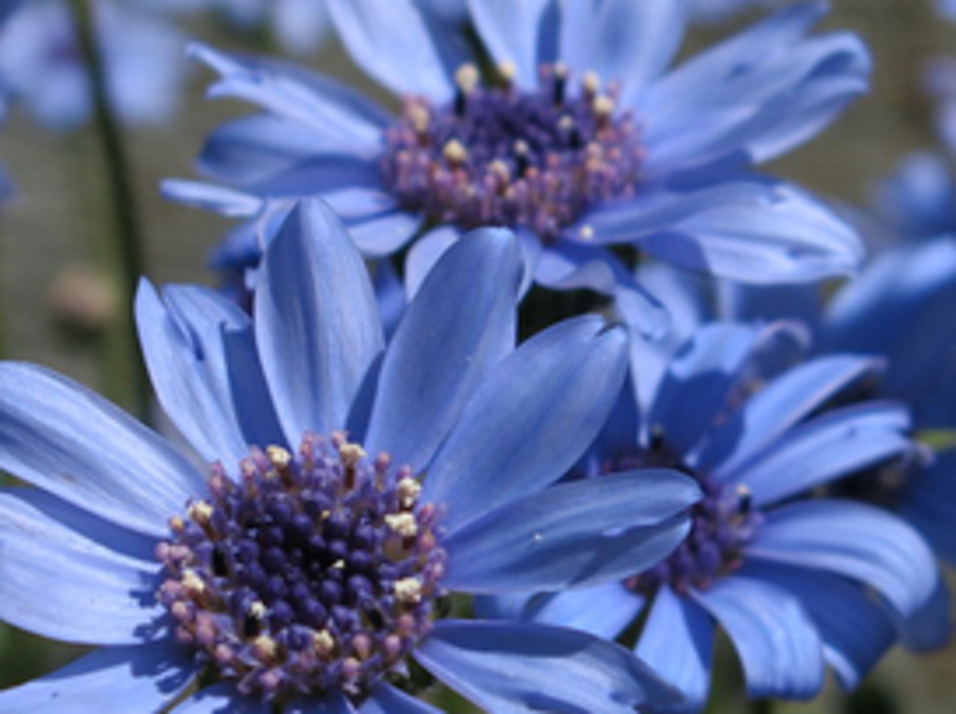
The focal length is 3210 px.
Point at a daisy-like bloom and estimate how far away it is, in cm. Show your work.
Position in the image: (548, 117)
Endpoints: (218, 89), (856, 96)
Span in pixels = sqrt((856 - 218)**2 + (96 - 89)**2) = 638 px
Real span ~ 3.1 cm
Distance from the camera = focal length * real span / span in pixels = 3210 * 3.1 / 638 = 15.6 cm
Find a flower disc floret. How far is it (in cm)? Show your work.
Position in the image: (306, 572)
Endpoints: (166, 610), (432, 530)
Span in pixels = sqrt((432 - 166)**2 + (610 - 530)**2) = 278 px
Real span ~ 1.2 cm
Distance from the camera = focal length * real span / span in pixels = 3210 * 1.2 / 278 = 13.9 cm
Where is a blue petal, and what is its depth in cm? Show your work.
Position in the image: (572, 533)
Endpoints: (446, 572), (702, 495)
Span in pixels = sqrt((702 - 446)**2 + (572 - 495)**2) = 267 px
Real span ~ 1.1 cm
Distance from the camera = focal length * real span / span in pixels = 3210 * 1.1 / 267 = 13.2 cm
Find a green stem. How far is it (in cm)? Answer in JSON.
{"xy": [85, 22], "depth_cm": 18.7}
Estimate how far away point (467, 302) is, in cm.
13.5
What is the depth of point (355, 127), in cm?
15.4
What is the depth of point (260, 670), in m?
0.135
